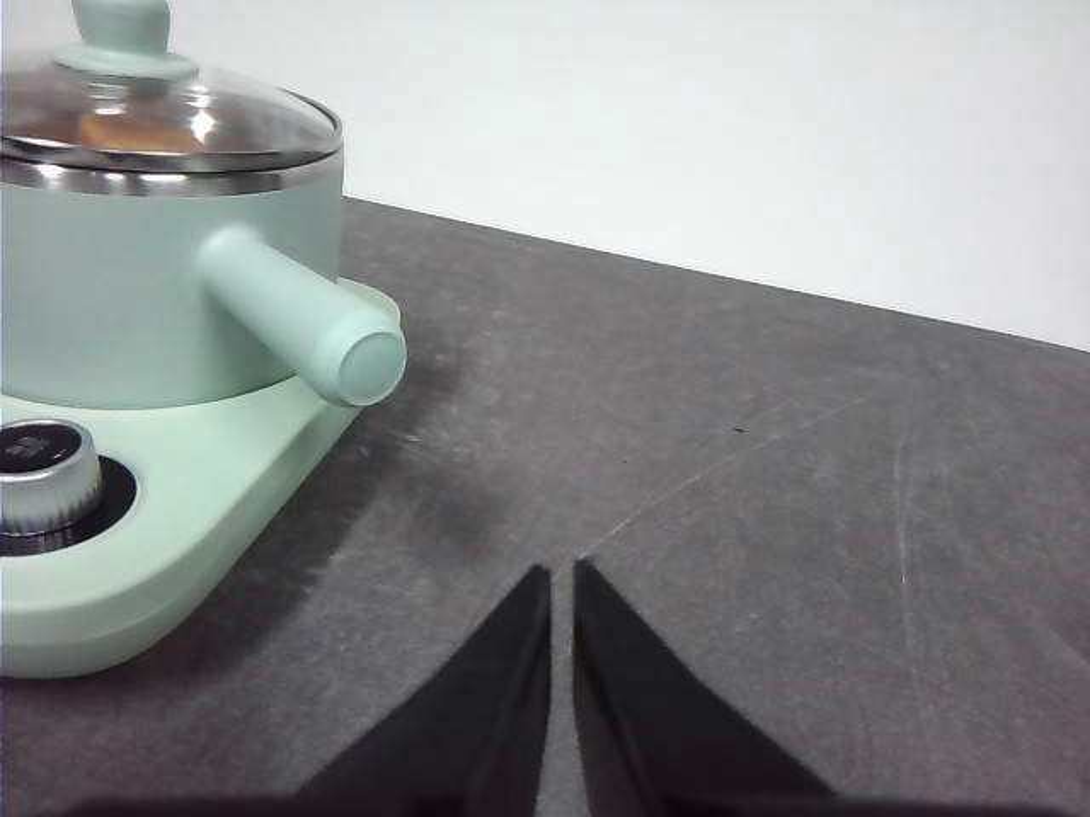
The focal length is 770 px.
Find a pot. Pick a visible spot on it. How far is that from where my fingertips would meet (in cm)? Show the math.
Where the fingertips would meet: at (564, 590), depth ≈ 12.3 cm
Pot: at (172, 186), depth ≈ 24.9 cm
Ahead = object depth - fingertip depth = 24.9 - 12.3 = 12.6 cm
Right of the fingertips ≈ -12.5 cm
Down from the fingertips ≈ -10.1 cm
Distance = sqrt(ahead^2 + right^2 + down^2) = sqrt(12.6^2 + (-12.5)^2 + (-10.1)^2) = 20.4 cm
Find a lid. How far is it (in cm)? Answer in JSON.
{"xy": [99, 102], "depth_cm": 25.4}
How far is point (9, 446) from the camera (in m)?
0.222
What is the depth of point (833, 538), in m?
0.382
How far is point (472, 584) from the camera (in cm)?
31.2
